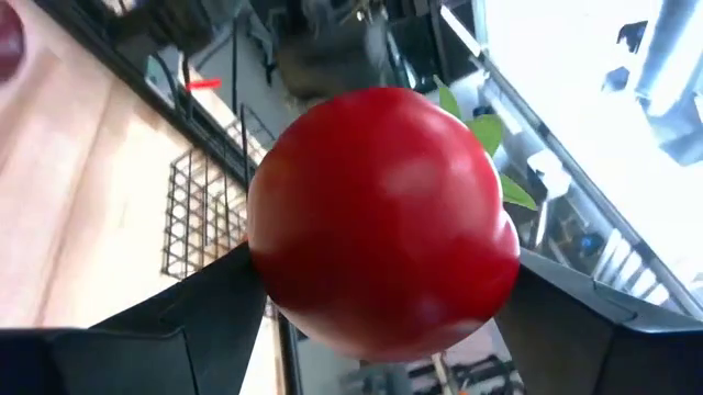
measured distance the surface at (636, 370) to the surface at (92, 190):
39.9 cm
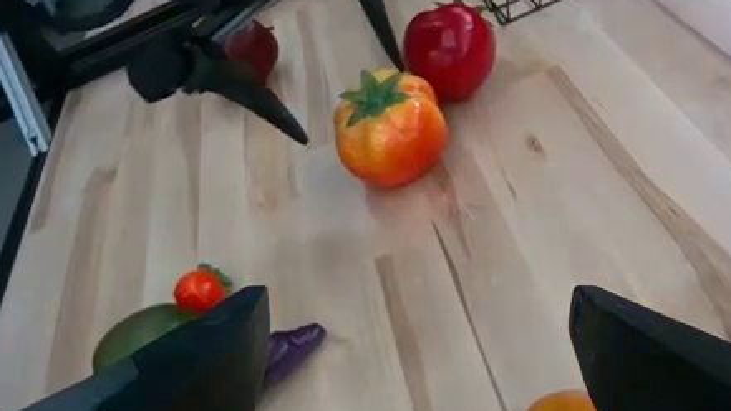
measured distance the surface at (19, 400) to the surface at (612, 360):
42.3 cm
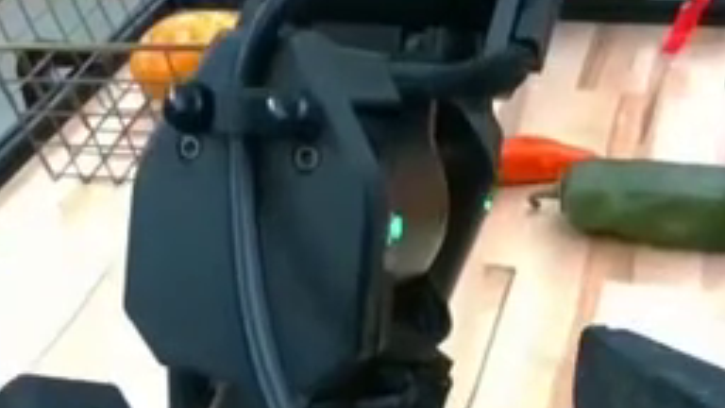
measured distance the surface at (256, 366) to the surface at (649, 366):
10.4 cm
